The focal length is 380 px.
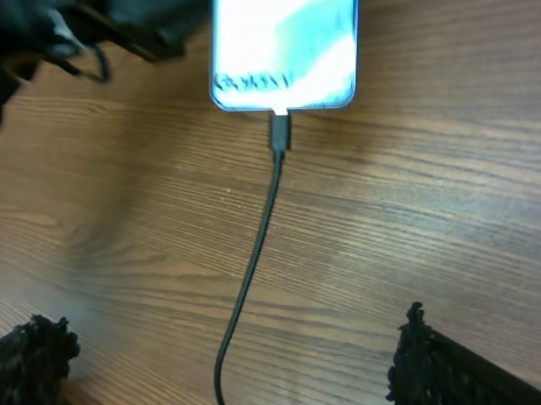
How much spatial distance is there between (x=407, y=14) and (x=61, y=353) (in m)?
0.335

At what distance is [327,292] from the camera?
318 mm

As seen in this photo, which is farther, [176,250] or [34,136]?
[34,136]

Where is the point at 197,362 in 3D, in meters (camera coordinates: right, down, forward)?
(-0.071, 0.156, 0.362)

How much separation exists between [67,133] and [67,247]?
15.2 cm

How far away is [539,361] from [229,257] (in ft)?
0.783

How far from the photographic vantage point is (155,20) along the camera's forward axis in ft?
0.683

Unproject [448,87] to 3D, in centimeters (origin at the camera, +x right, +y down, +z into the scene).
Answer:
(13.2, -8.6, 29.5)

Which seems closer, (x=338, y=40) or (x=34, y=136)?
(x=338, y=40)

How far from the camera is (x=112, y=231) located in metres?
0.427

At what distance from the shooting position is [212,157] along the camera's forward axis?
0.377 meters

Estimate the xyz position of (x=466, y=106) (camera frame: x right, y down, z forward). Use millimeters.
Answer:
(142, -70, 289)

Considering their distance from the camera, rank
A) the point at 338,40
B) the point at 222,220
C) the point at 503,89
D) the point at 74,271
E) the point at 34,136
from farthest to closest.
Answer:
the point at 34,136, the point at 74,271, the point at 222,220, the point at 503,89, the point at 338,40

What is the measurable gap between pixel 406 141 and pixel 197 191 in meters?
0.199

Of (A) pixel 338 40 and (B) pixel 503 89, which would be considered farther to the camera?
(B) pixel 503 89

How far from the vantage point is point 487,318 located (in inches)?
10.70

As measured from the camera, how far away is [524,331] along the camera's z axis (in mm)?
263

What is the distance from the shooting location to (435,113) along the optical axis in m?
0.297

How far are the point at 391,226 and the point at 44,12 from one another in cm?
27.7

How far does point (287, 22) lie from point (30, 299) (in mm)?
492

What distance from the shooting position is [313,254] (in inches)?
12.84

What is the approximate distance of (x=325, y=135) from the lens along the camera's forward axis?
1.087ft

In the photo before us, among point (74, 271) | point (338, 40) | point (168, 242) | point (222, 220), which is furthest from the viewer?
point (74, 271)
